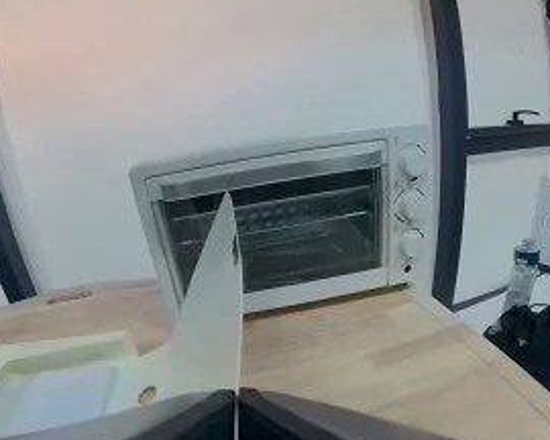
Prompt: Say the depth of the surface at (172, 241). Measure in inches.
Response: 15.5 inches.

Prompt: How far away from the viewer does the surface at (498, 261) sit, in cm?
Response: 134.1 centimeters.

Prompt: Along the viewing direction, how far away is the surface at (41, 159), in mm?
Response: 794 millimeters.

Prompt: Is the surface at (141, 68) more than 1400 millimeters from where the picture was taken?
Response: No.

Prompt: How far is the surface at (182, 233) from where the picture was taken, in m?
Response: 0.394 meters.

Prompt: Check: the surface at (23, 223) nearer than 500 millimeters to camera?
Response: No.

